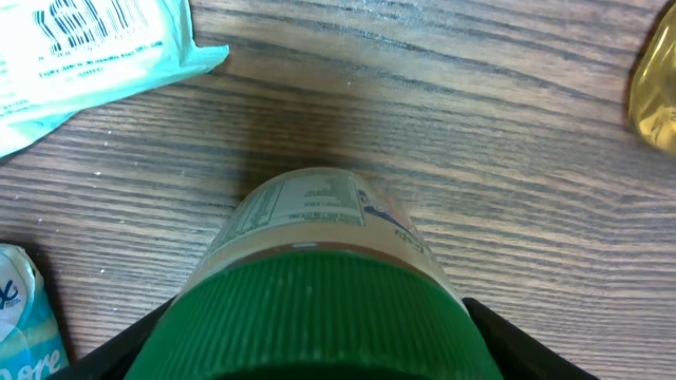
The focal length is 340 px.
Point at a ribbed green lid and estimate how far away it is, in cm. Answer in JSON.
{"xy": [303, 315], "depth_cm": 5.4}
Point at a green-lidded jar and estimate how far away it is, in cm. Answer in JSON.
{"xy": [318, 300], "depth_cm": 5.6}
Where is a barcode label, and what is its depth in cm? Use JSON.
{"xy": [78, 22], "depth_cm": 8.1}
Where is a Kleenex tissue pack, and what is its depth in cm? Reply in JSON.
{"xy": [92, 51], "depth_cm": 8.3}
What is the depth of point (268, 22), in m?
0.102
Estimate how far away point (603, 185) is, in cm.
12.1
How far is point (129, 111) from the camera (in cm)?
10.8
